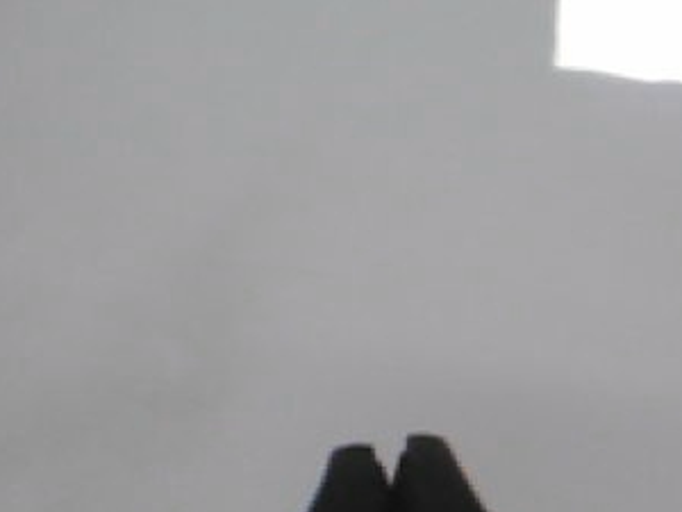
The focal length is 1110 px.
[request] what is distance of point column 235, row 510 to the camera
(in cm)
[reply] 25.8 cm
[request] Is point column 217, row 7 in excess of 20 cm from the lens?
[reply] yes
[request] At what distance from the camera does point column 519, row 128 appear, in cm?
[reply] 26.3 cm
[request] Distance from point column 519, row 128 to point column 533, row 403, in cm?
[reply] 6.5 cm
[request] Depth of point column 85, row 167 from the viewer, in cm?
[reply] 29.4 cm
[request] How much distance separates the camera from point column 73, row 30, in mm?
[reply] 306 mm
